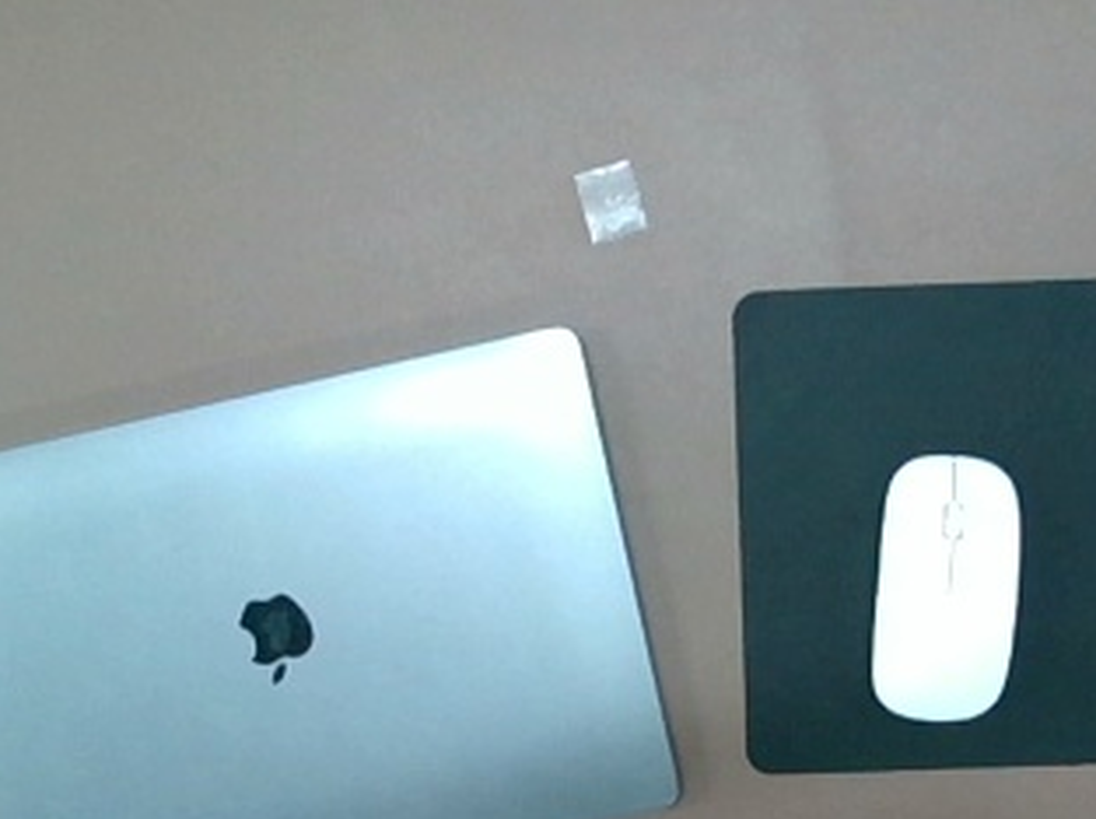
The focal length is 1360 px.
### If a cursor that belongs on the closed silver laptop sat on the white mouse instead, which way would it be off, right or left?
Right

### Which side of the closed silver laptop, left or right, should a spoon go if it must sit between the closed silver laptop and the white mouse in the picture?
Right

